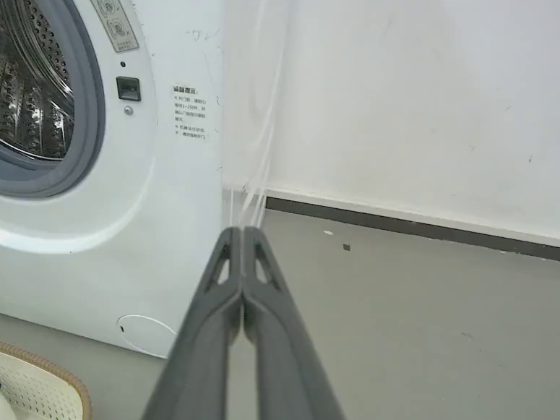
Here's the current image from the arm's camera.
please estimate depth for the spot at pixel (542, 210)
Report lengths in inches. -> 35.8
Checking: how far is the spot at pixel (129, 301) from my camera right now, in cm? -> 49.9
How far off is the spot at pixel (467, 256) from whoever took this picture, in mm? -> 951
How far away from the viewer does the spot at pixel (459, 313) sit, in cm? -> 79.9
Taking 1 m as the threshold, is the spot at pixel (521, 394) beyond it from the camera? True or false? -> false
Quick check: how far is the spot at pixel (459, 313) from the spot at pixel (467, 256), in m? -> 0.204
